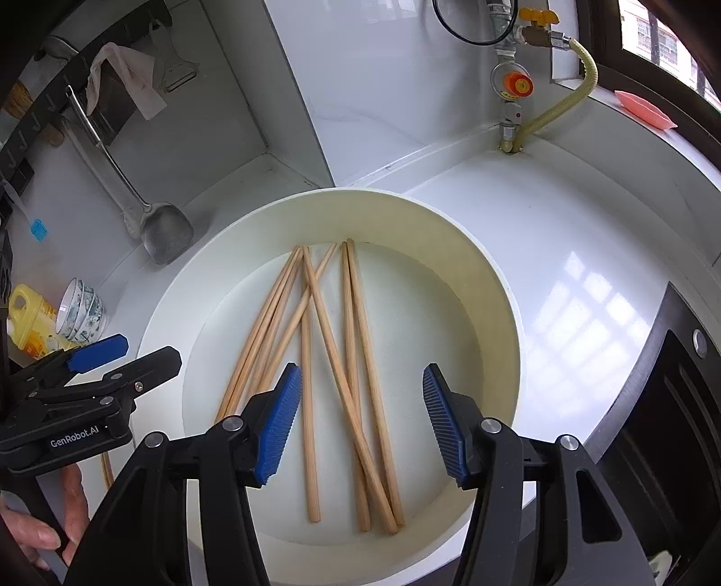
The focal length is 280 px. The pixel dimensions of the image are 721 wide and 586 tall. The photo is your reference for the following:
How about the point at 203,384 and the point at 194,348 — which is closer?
the point at 203,384

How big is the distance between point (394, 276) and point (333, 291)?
0.054m

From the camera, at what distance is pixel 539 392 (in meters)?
0.175

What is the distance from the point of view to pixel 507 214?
0.898 feet

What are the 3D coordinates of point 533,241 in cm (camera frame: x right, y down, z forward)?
(18.1, -6.9, 24.7)

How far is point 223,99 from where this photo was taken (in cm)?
32.6

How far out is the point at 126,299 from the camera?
383 mm

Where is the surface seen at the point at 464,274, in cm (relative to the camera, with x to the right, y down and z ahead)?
(7.3, -2.4, 18.7)

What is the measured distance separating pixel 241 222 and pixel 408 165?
204 millimetres

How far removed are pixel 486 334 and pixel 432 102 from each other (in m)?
0.284

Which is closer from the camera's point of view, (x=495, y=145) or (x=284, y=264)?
(x=284, y=264)

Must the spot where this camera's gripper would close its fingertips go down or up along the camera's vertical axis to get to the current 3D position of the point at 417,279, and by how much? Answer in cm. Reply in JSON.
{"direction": "up", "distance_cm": 5.9}

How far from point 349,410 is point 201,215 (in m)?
0.459

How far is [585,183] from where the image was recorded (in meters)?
0.264

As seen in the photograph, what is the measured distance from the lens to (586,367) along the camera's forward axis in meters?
0.172

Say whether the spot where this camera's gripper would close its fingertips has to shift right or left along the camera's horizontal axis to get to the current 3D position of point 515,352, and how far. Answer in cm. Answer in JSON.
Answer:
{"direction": "right", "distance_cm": 7.7}

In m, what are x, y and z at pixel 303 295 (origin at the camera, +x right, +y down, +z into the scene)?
(-0.052, -0.010, 0.238)

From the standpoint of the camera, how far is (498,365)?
0.488 feet

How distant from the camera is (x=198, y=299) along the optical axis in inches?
9.63

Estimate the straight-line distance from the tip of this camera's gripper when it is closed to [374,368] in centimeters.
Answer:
6.0

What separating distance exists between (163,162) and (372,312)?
44.8 centimetres

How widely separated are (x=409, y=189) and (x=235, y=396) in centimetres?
30.4

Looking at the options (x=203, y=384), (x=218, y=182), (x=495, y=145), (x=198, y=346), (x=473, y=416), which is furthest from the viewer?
(x=218, y=182)

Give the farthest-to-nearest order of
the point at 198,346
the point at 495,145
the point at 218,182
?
the point at 218,182, the point at 495,145, the point at 198,346

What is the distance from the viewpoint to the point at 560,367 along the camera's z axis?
17.9cm

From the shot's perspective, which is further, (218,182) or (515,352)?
(218,182)

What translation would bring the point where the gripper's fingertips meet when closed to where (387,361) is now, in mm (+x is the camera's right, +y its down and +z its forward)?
(17, 2, 67)
